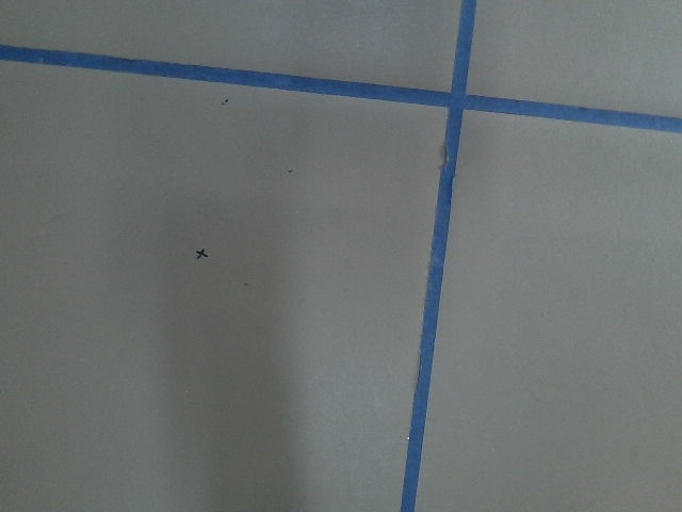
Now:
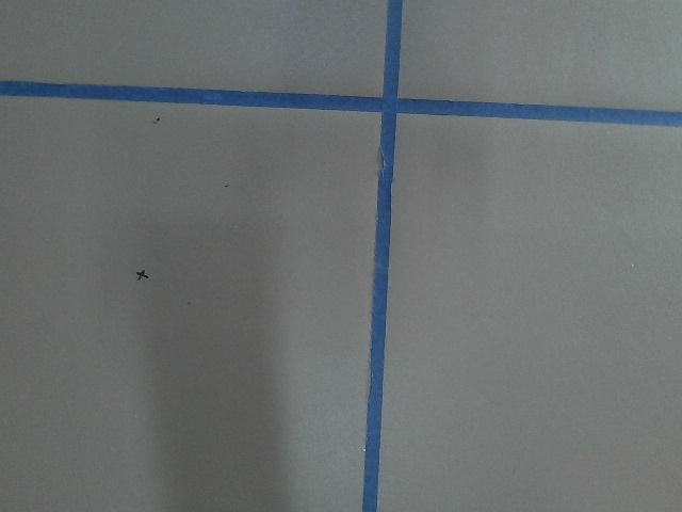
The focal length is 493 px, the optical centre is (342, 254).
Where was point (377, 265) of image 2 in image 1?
[433, 258]
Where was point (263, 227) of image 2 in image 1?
[324, 214]
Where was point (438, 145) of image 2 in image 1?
[502, 143]
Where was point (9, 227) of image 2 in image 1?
[72, 199]
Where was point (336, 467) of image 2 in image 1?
[379, 453]
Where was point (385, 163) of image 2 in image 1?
[448, 158]
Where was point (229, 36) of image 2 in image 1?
[302, 22]
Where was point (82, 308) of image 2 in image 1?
[141, 283]
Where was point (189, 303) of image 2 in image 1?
[246, 285]
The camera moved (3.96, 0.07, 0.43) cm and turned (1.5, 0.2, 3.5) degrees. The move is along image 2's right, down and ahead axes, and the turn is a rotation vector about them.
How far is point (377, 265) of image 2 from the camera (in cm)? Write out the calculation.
Match in image 1: (433, 258)
Lens distortion: small
With the camera's turn undone = (433, 258) rotated by (-1.5, -0.2, -3.5) degrees = (432, 265)
Parallax in x = 432 - 377 = 55 px
Pixels from centre = 432 - 342 = 90 px
Depth = (focal length · move right - pixels from centre · move ahead) / parallax = (493 · 3.96 - 90 · 0.43) / 55 = (1952.28 - 38.7) / 55 = 1913.58 / 55 = 34.8 cm
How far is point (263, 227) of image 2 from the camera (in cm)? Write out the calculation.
Match in image 1: (324, 214)
Lens distortion: small
With the camera's turn undone = (324, 214) rotated by (-1.5, -0.2, -3.5) degrees = (320, 228)
Parallax in x = 320 - 263 = 57 px
Pixels from centre = 320 - 342 = -22 px
Depth = (focal length · move right - pixels from centre · move ahead) / parallax = (493 · 3.96 - (-22) · 0.43) / 57 = (1952.28 - (-9.46)) / 57 = 1961.74 / 57 = 34.4 cm
